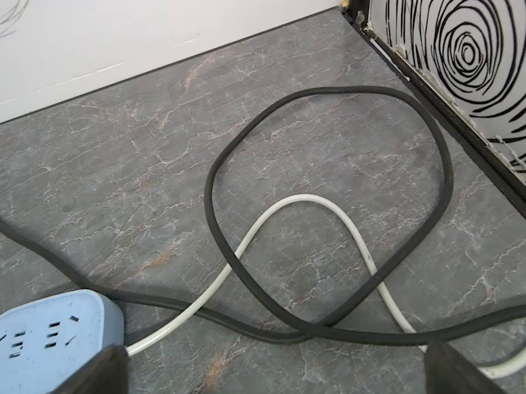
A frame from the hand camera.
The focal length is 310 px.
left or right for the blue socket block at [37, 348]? Left
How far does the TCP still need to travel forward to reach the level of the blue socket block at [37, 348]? 7.6 centimetres
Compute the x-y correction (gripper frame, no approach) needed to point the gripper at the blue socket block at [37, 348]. Left by 16.3 centimetres / down by 9.8 centimetres
